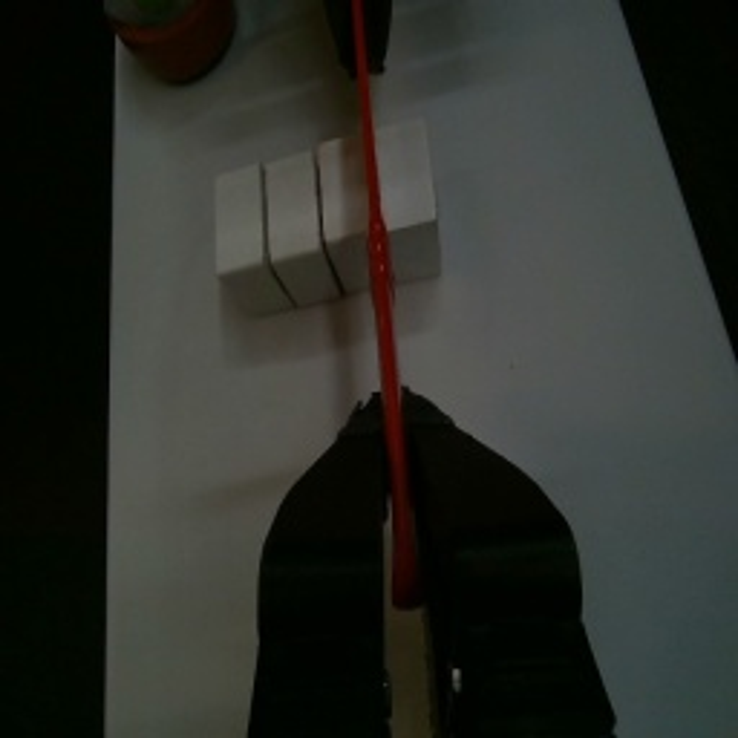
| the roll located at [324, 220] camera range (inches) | 7 |
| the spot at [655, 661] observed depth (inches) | 7 |
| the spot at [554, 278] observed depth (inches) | 8 |
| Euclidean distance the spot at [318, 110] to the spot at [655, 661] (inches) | 10 |
